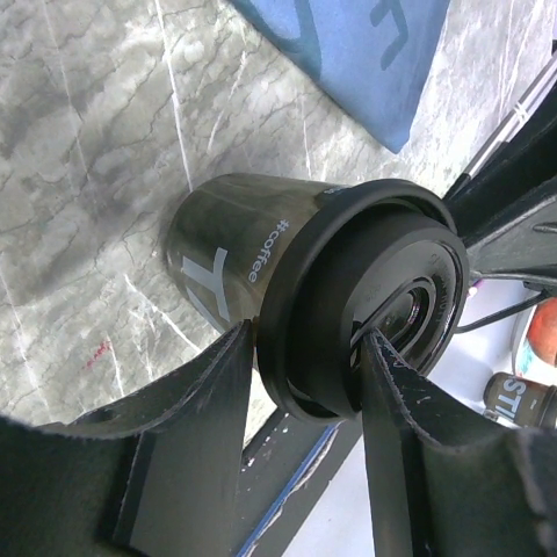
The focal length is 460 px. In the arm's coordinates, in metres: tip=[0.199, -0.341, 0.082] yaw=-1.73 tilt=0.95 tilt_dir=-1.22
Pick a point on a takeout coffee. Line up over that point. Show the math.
Takeout coffee: pixel (302, 290)
Spot straight below the gripper: (180, 274)
Error right in the picture ≈ -0.009 m, ignoring height (the point only appears right of the landing spot because of the viewpoint)
Error up in the picture ≈ 0.023 m, ignoring height (the point only appears below the landing spot because of the viewpoint)
Picture right, in the arm's axes = (cos(yaw), sin(yaw)) = (cos(-1.73), sin(-1.73)) = (-0.159, -0.987)
Picture up, in the arm's axes = (-sin(yaw), cos(yaw)) = (0.987, -0.159)
Move = error right × picture right + error up × picture up = -0.009 × (-0.159, -0.987) + 0.023 × (0.987, -0.159) = (0.024, 0.005) m
Goal = tip + move = (0.199, -0.341) + (0.024, 0.005) = (0.223, -0.336) m
Length of the move = √(0.024² + 0.005²) = 0.025 m
Lined up already (within 0.02 m)? 0.025 ≥ 0.02, so no
